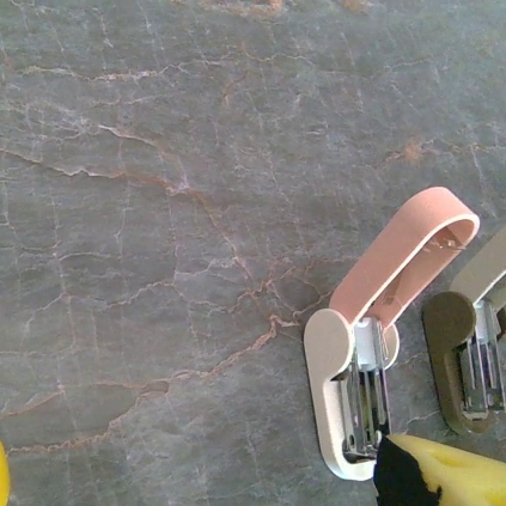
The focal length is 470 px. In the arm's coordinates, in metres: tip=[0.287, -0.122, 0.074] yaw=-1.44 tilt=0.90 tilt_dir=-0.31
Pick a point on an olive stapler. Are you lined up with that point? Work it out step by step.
Olive stapler: pixel (459, 359)
Where the gripper would land, going straight down: (96, 459)
Offset right in the picture ≈ 0.167 m
Offset up in the picture ≈ 0.042 m
Picture right, in the arm's axes = (cos(yaw), sin(yaw)) = (cos(-1.44), sin(-1.44)) = (0.130, -0.991)
Picture up, in the arm's axes = (-sin(yaw), cos(yaw)) = (0.991, 0.130)
Move = offset right × picture right + offset up × picture up = 0.167 × (0.130, -0.991) + 0.042 × (0.991, 0.130) = (0.063, -0.160) m
New position = tip + move = (0.287, -0.122) + (0.063, -0.160) = (0.350, -0.282) m
Distance to move = √(0.063² + (-0.160)²) = 0.172 m
Lined up (within 0.02 m)? 0.172 ≥ 0.02, so no
